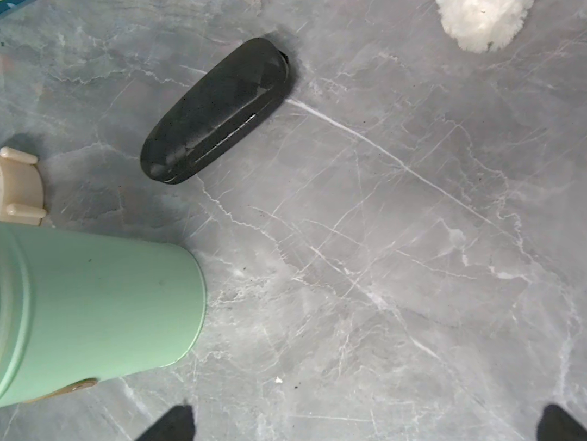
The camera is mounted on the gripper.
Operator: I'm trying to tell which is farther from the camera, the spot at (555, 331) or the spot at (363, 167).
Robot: spot at (363, 167)
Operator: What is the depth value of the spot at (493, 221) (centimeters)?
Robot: 23.8
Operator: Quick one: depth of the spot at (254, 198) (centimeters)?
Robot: 33.9
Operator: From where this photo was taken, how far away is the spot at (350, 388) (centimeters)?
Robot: 27.1
